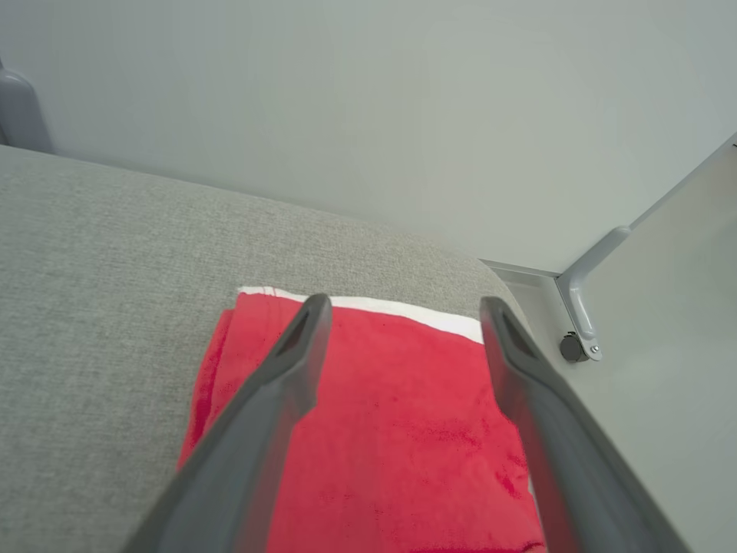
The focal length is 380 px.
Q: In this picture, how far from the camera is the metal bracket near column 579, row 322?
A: I'd say 25 inches.
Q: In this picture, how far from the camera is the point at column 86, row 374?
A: I'd say 6 inches.
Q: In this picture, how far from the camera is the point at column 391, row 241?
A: I'd say 12 inches.
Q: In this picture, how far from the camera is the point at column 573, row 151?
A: I'd say 21 inches.
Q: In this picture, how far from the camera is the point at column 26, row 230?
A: I'd say 8 inches.
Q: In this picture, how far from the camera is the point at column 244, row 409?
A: I'd say 3 inches.
